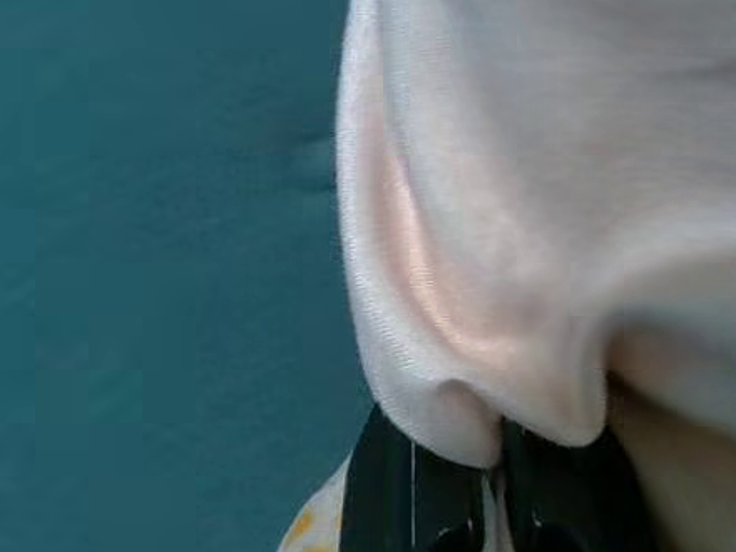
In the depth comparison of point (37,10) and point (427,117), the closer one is point (427,117).
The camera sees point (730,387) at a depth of 2.6 inches.
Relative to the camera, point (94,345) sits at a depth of 10.9 inches.
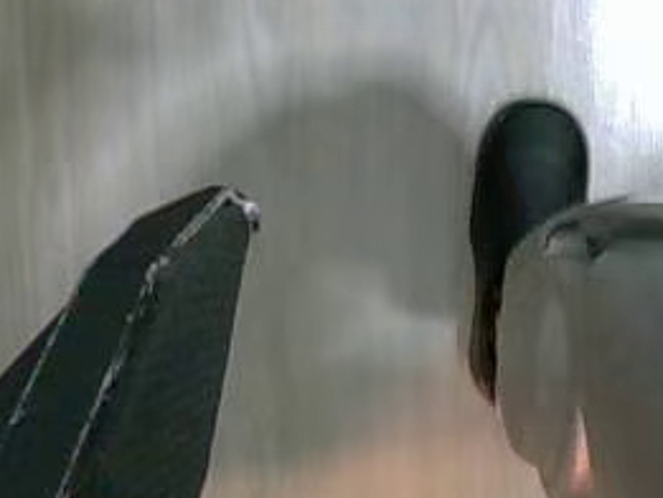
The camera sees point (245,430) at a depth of 27.4 inches.
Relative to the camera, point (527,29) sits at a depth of 24.4 inches.
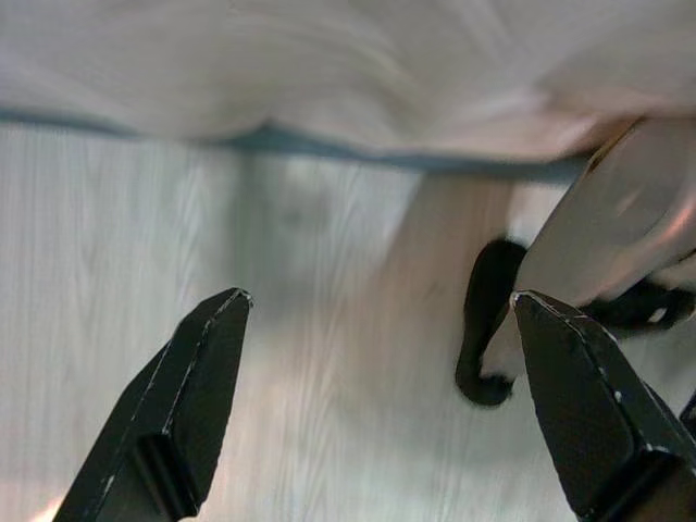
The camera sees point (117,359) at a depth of 22.7 inches.
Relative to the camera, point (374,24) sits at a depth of 7.3 inches.
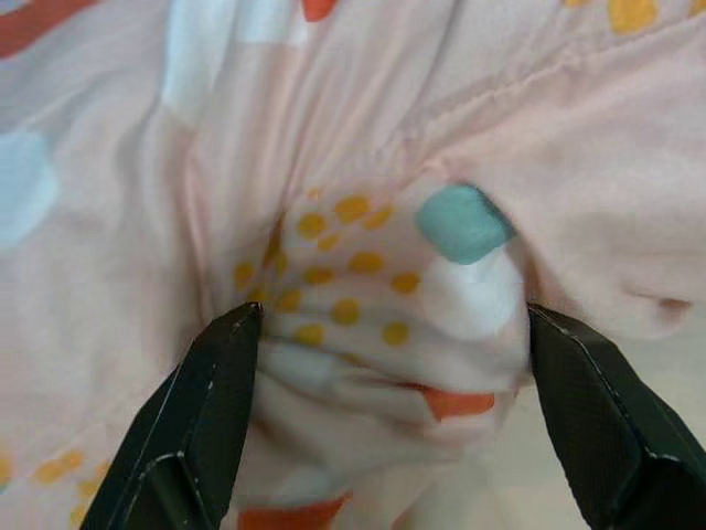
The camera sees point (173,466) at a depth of 2.6 inches.
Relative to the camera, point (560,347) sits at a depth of 3.6 inches.
